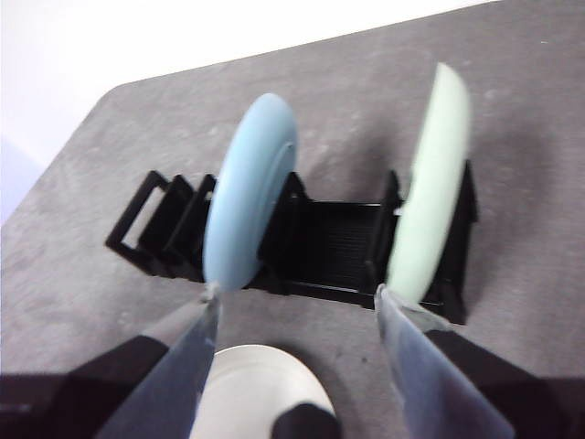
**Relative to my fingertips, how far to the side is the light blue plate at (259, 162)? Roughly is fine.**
Measured left/right from the fingertips, the light blue plate at (259, 162) sits 3 centimeters to the left.

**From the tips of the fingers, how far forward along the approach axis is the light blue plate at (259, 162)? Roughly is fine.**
The remaining forward travel before the fingers are even with the light blue plate at (259, 162) is 20 centimeters.

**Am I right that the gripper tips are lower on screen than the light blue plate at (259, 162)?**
Yes.

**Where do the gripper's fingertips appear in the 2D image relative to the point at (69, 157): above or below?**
In the 2D image, the gripper's fingertips are below the point at (69, 157).

